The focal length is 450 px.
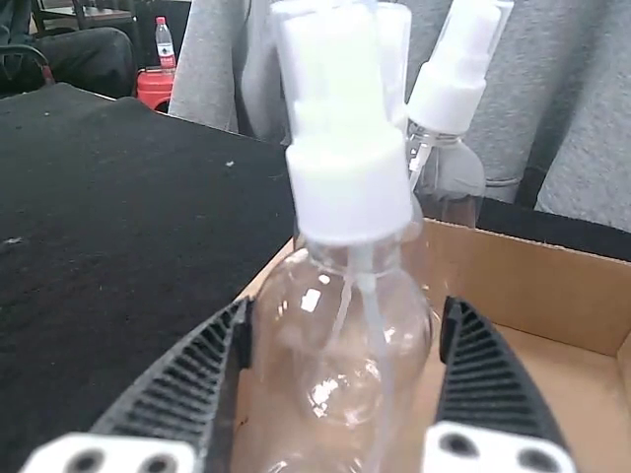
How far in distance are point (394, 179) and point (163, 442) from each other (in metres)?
0.069

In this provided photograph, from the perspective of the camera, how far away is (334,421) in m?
0.115

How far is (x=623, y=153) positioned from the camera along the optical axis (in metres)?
0.407

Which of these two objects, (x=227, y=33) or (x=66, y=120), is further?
(x=227, y=33)

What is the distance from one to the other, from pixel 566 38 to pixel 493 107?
3.38 inches

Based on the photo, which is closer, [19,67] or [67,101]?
[67,101]

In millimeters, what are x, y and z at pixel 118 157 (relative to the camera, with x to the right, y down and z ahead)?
(-157, -62, 369)

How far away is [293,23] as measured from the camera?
0.082m

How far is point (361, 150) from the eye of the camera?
9.4cm

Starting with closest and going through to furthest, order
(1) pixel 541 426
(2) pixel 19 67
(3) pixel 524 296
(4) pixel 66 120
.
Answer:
(1) pixel 541 426, (3) pixel 524 296, (4) pixel 66 120, (2) pixel 19 67

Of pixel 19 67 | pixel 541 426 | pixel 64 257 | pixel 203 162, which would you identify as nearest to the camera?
pixel 541 426

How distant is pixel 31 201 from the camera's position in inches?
12.31

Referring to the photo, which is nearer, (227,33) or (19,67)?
(227,33)

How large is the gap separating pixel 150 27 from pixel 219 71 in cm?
166.1

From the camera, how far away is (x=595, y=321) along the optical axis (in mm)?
203

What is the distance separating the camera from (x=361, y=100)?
0.087 meters

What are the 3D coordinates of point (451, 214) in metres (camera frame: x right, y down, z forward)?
(0.057, -0.007, 0.181)

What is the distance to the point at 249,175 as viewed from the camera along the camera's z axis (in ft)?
1.129

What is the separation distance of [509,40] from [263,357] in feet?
1.457

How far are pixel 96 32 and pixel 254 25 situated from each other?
1.419 metres

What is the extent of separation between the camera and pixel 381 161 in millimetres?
97

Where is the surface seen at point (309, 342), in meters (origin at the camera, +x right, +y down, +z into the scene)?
(0.000, 0.027, 0.108)

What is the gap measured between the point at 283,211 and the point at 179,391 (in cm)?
22.0
